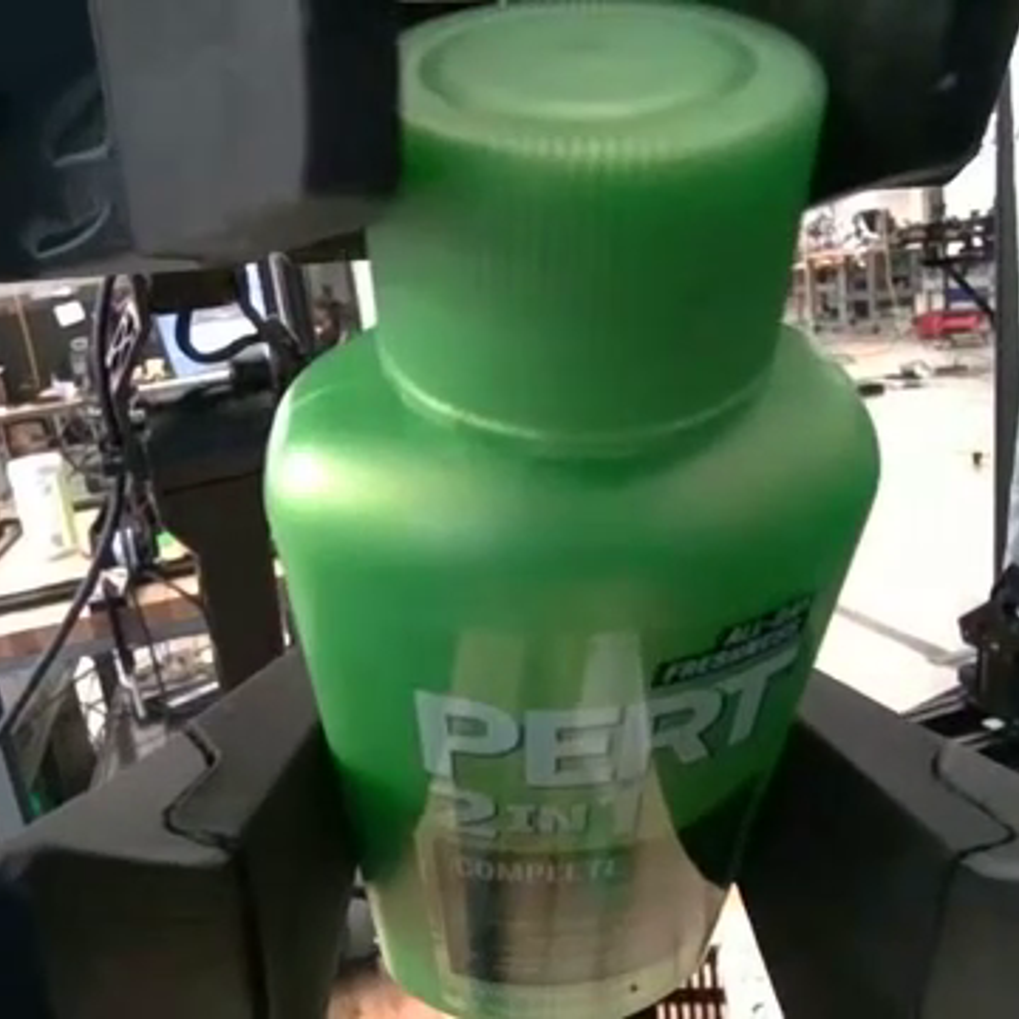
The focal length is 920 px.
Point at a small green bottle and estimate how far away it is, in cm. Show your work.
Pixel: (576, 652)
Edge pixels: (278, 407), (836, 595)
Size in the image = sqrt((836 - 278)^2 + (595 - 407)^2) = 589 px
Real size: about 4.1 cm
Depth = focal length * real size / size in the image = 920 * 4.1 / 589 = 6.4 cm
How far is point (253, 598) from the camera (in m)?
0.501
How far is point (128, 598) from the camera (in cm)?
157.2
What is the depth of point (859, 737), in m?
0.074
